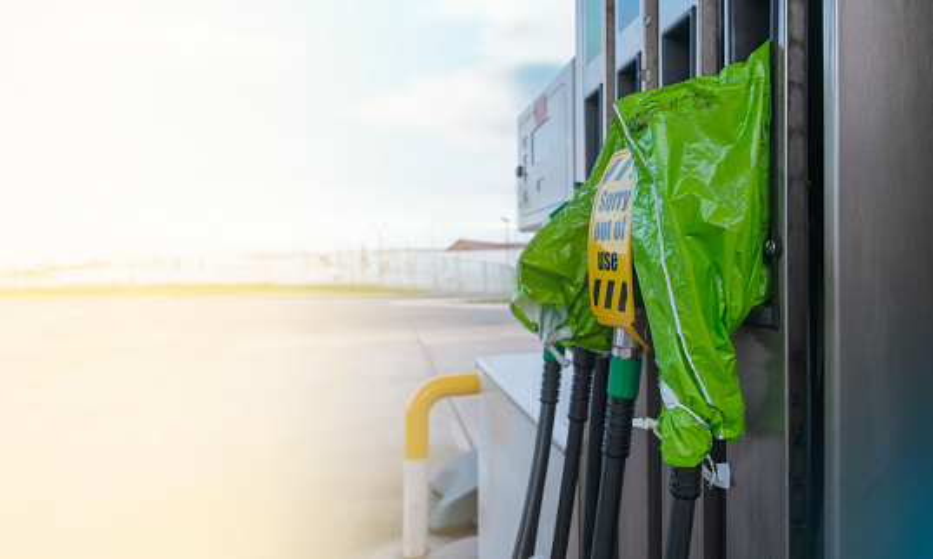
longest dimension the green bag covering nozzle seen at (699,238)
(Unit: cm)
Taking its longest dimension, the green bag covering nozzle seen at (699,238) measures about 39.2 cm.
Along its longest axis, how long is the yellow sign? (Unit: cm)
The true length of the yellow sign, not its pixel size, is 20.3 cm.
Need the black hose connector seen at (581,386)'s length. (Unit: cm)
The true length of the black hose connector seen at (581,386), not its pixel size, is 9.5 cm.
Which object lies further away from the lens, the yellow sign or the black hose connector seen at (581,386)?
In this photo, of the yellow sign and the black hose connector seen at (581,386), the more distant one is the black hose connector.
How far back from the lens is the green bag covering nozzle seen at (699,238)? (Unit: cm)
By my estimate, the green bag covering nozzle seen at (699,238) is 82.2 cm from the camera.
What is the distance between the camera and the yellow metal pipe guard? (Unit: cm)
The camera is separated from the yellow metal pipe guard by 194.3 cm.
